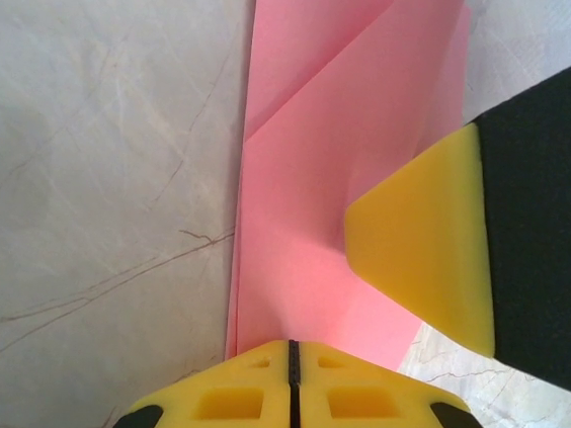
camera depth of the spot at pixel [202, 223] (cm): 8.2
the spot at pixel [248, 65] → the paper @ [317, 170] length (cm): 3.0
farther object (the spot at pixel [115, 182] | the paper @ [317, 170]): paper @ [317, 170]
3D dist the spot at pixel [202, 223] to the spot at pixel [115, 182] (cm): 1.9
